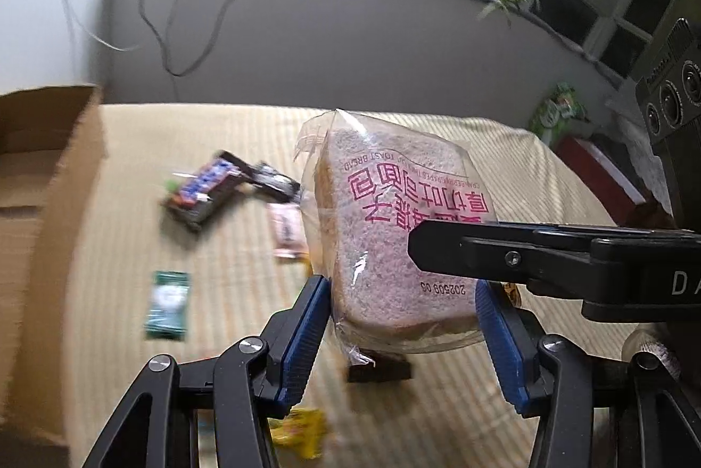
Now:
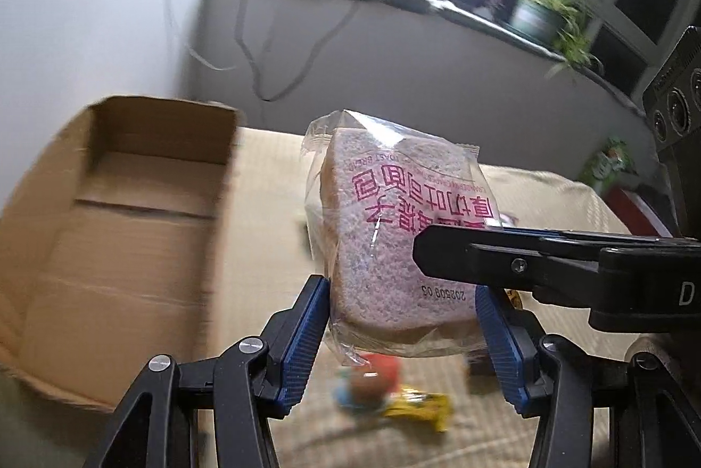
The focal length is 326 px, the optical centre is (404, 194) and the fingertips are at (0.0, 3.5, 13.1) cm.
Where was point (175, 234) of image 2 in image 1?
[40, 230]
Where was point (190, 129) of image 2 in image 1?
[60, 115]
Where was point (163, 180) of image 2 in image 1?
[37, 175]
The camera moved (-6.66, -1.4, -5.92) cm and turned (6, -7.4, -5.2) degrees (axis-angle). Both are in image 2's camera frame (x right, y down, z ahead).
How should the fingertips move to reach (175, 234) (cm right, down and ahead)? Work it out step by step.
Match in image 1: (40, 230)
Lens distortion: too large to triangulate
Depth ≈ 20.4 cm
Right of the camera ≈ -17.5 cm
Down from the camera ≈ 3.1 cm
From the fingertips = (right, down, depth) - fingertips = (-17.5, 3.1, 20.4) - (0.0, 3.5, 13.1) = (-17.5, -0.4, 7.3) cm
Between the fingers? no
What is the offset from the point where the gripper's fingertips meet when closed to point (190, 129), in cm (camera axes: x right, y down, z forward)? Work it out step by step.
Match in image 1: (60, 115)
Lens distortion: too large to triangulate
Depth ≈ 25.2 cm
Right of the camera ≈ -19.8 cm
Down from the camera ≈ -6.0 cm
From the fingertips = (right, down, depth) - fingertips = (-19.8, -6.0, 25.2) - (0.0, 3.5, 13.1) = (-19.8, -9.5, 12.1) cm
Between the fingers? no
